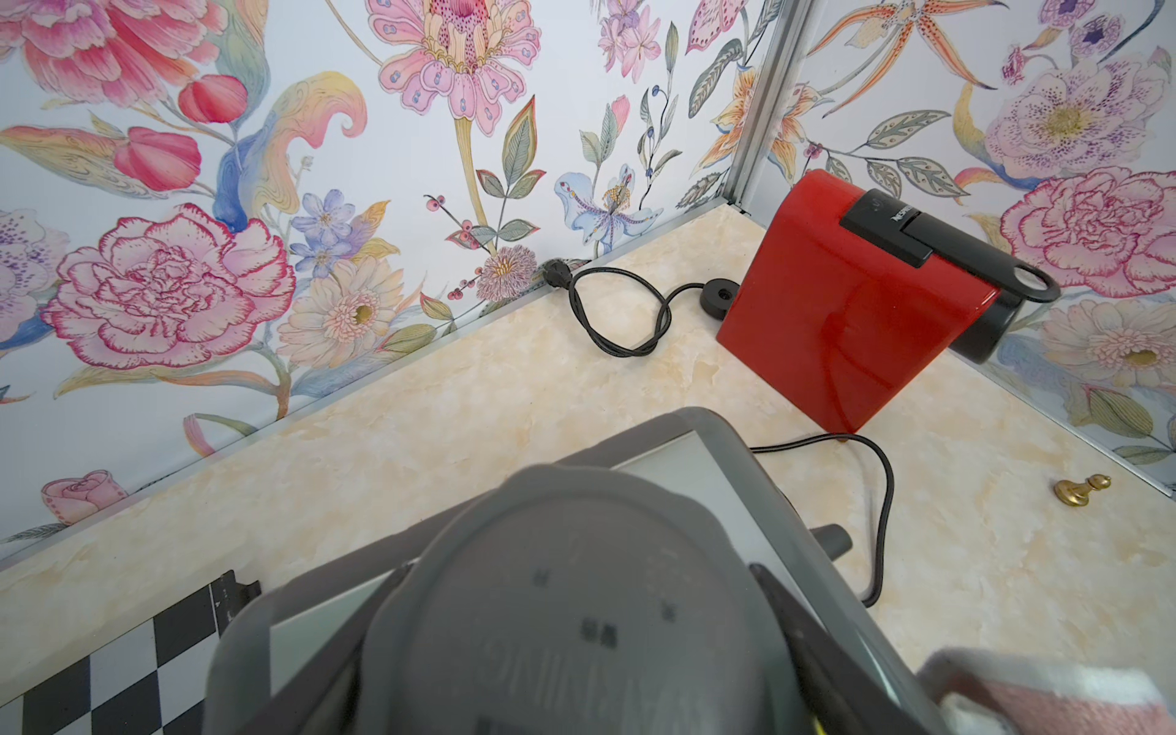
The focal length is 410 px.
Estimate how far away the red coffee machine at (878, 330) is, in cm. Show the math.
True size ~ 21.6 cm
Opposite edges: (829, 430), (935, 218)
Apparent size = sqrt((935 - 829)**2 + (430 - 218)**2) = 237 px
Depth = focal length * true size / apparent size = 410 * 21.6 / 237 = 37.4 cm
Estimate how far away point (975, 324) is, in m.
0.326
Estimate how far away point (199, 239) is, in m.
0.316
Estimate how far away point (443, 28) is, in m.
0.333
